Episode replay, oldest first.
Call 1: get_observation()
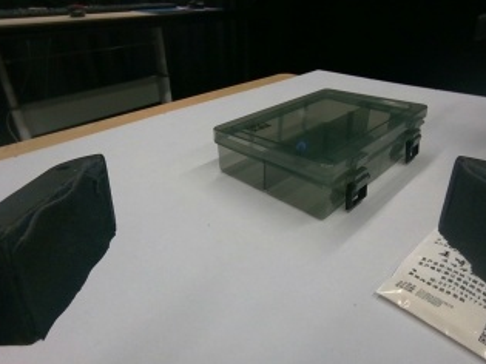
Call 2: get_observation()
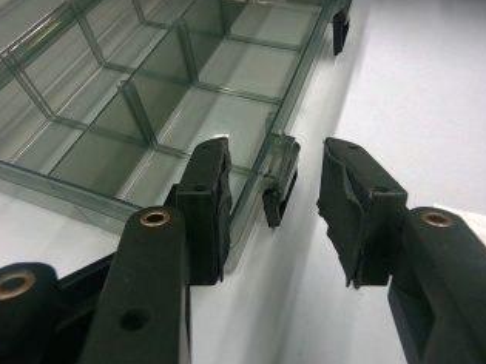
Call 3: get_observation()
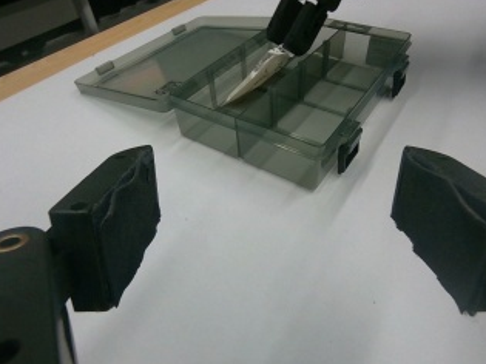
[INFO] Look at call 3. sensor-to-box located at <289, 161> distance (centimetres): 22.9
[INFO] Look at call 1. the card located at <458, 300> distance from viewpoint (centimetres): 19.3
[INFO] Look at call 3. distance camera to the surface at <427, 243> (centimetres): 8.8
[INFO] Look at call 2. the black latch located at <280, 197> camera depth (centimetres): 12.0
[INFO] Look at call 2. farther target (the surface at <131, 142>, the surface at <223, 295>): surface at <131, 142>
